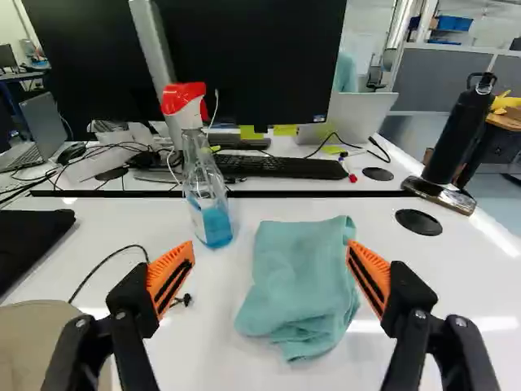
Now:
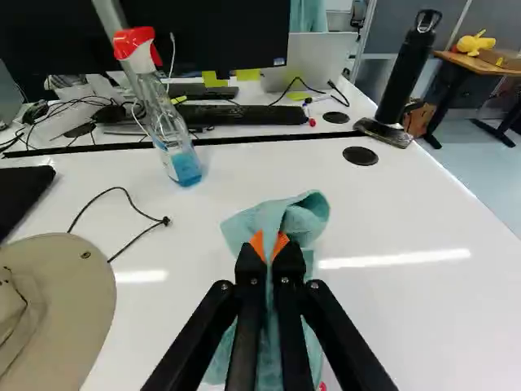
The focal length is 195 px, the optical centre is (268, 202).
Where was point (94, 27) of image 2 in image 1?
[143, 80]
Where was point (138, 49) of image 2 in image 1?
[188, 104]
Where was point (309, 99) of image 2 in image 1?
[345, 153]
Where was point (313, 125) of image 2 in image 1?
[354, 180]
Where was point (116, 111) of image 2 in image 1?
[151, 157]
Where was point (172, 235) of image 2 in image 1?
[192, 319]
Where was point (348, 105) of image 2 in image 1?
[388, 161]
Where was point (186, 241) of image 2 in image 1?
[210, 334]
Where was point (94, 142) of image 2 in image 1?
[123, 188]
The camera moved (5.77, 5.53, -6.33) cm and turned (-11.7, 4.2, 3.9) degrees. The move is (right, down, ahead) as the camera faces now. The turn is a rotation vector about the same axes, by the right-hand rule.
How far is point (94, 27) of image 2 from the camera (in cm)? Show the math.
Same point in image 1: (143, 80)
Lens distortion: too large to triangulate
Depth ≈ 43.7 cm
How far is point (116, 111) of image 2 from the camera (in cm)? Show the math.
Same point in image 1: (151, 157)
Lens distortion: small
With the camera's turn undone = (151, 157) rotated by (11.7, -4.2, -3.9) degrees = (117, 119)
Disparity in y = 119 − 111 = 8 px, too small to triangulate
Depth ≈ 59.1 cm
